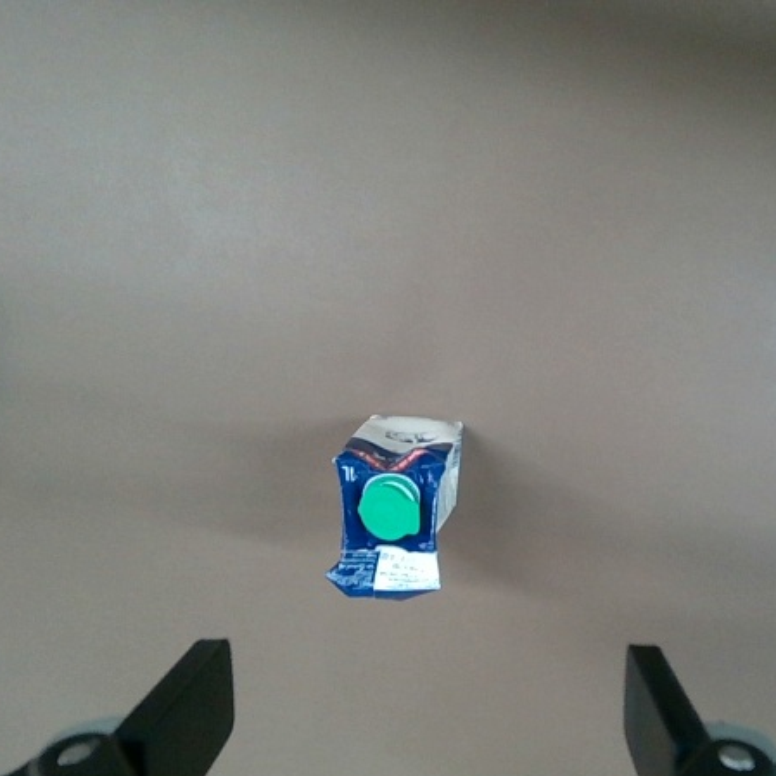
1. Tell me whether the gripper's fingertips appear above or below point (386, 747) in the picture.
Above
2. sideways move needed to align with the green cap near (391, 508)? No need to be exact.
Left by 3 centimetres
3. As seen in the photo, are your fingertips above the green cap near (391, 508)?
No
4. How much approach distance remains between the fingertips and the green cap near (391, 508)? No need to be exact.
17 centimetres
